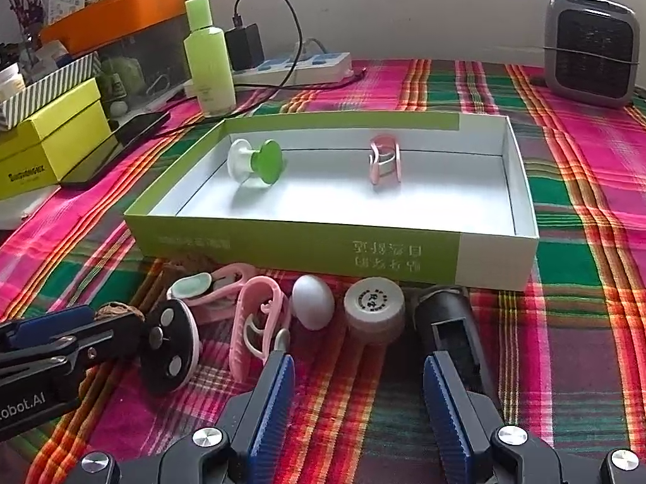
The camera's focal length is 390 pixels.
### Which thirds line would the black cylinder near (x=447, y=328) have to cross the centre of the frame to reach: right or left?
left

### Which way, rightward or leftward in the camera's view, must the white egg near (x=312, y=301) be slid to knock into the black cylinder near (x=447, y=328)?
rightward

